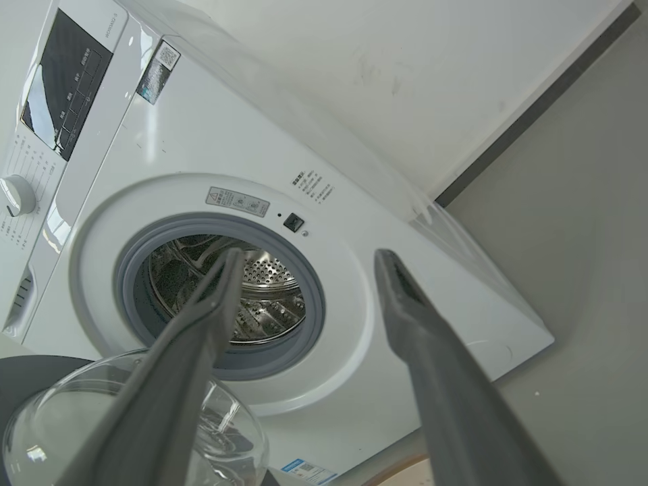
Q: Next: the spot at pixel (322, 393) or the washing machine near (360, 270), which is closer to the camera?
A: the washing machine near (360, 270)
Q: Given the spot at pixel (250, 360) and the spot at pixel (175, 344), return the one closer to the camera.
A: the spot at pixel (175, 344)
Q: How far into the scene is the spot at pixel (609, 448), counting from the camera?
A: about 44.5 cm
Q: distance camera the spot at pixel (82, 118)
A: about 37.6 cm
